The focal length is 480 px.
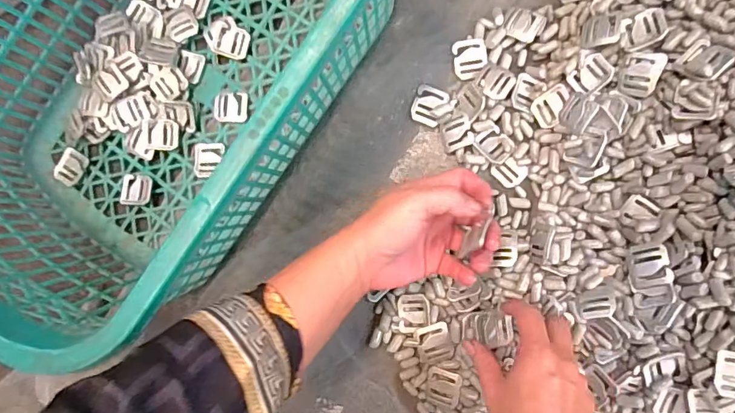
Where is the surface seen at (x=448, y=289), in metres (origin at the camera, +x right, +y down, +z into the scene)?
(0.073, 0.073, 0.421)

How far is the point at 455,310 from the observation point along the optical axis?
16.41 inches

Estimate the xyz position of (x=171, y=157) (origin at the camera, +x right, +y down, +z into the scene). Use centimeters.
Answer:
(-19.2, -4.9, 50.7)

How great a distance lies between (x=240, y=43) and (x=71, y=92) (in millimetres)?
187

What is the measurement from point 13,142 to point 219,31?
23.6 centimetres

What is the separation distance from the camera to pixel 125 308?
0.322 m

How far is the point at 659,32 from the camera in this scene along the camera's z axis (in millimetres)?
373

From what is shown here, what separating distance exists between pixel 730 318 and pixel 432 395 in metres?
0.245

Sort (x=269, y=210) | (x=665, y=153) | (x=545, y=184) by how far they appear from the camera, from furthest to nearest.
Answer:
1. (x=269, y=210)
2. (x=545, y=184)
3. (x=665, y=153)

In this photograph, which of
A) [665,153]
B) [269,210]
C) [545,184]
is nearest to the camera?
[665,153]

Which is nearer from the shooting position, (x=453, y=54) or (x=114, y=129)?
(x=453, y=54)

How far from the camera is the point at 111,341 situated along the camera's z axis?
0.321 m

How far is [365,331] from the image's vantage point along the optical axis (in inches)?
17.48

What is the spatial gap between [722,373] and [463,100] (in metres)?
0.307

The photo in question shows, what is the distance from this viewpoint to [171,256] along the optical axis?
12.71 inches

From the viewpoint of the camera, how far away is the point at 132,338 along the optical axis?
0.323 meters

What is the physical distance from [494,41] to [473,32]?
0.024m

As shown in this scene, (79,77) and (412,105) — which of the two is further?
(79,77)

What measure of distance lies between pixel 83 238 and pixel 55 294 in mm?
105

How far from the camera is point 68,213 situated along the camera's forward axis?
20.60 inches

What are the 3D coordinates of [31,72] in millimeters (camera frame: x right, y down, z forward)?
(-321, -130, 507)

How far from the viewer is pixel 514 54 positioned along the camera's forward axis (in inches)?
17.47

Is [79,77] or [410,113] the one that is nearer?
[410,113]
